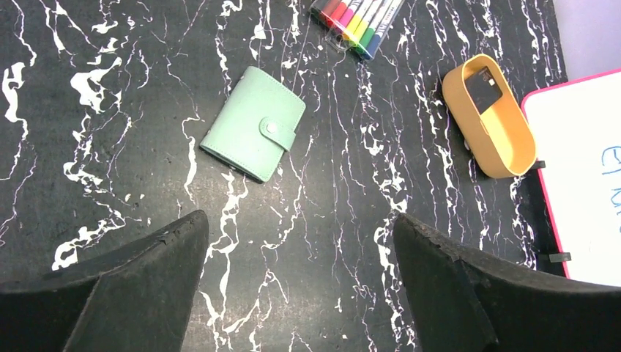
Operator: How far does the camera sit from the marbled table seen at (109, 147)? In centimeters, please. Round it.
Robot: I'd estimate 28 cm.
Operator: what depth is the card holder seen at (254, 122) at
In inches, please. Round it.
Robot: That's 13 in.
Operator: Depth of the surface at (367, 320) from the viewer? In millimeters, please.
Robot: Close to 368 mm.
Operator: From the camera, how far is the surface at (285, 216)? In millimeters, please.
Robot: 345 mm from the camera.
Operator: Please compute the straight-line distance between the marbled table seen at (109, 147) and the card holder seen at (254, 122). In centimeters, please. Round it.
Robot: Just about 14 cm.
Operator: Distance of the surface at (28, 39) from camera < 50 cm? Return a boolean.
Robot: true
